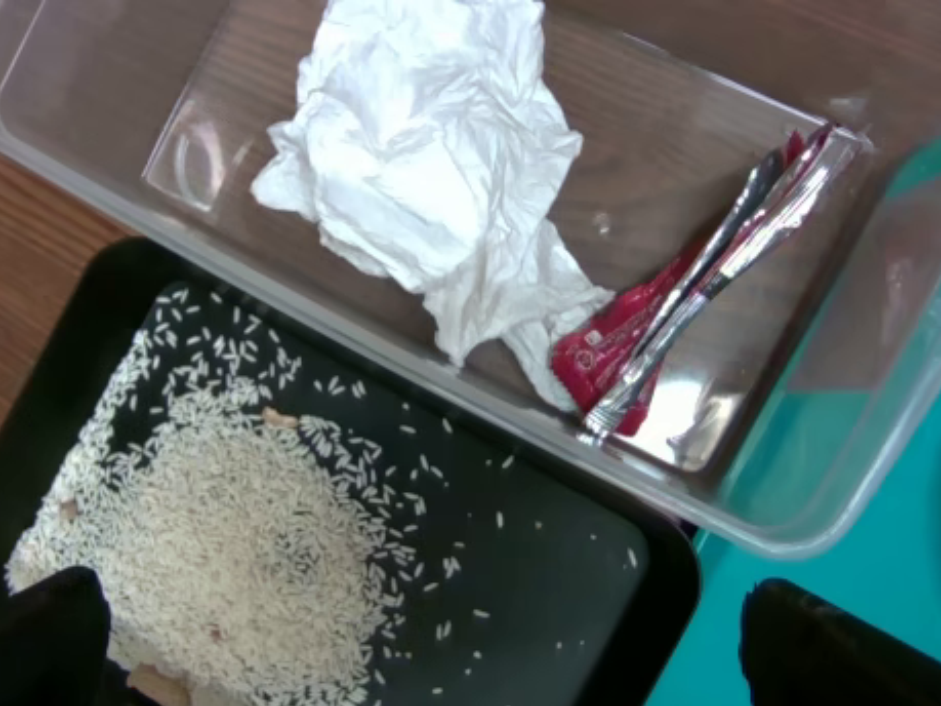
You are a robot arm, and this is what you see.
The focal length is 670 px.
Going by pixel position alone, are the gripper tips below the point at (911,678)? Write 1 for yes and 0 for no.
0.
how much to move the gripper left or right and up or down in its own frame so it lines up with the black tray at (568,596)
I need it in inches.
Go 2.3 in to the right and 5.3 in down.
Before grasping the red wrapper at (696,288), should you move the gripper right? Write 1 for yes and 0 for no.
1
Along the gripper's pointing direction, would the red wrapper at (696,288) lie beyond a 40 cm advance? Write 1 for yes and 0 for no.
0
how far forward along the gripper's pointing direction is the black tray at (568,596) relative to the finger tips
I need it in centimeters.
About 13.8 cm along the axis.
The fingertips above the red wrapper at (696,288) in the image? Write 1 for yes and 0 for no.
0.
